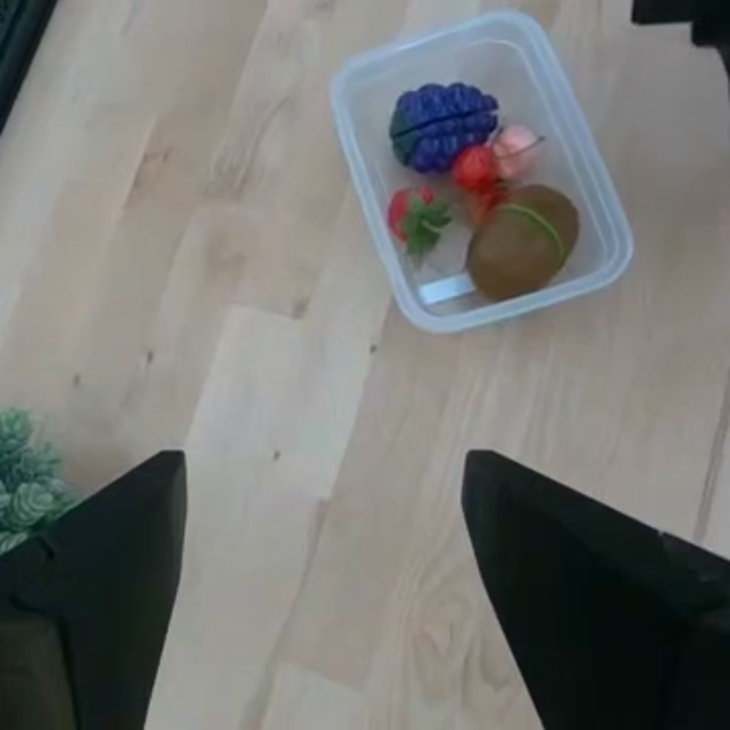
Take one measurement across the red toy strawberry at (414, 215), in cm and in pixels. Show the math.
Actual span ≈ 3.5 cm
Edge pixels: (394, 195), (437, 238)
Span in pixels = √((437 − 394)² + (238 − 195)²) = 61 px
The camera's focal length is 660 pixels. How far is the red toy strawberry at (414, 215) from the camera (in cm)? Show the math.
Depth = focal length × actual span / span in pixels = 660 × 3.5 / 61 = 37.9 cm
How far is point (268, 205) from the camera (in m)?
0.422
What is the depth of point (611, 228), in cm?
33.0
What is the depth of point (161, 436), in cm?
40.3
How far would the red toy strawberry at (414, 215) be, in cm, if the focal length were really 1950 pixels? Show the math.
Depth = focal length × actual span / span in pixels = 1950 × 3.5 / 61 = 111.9 cm
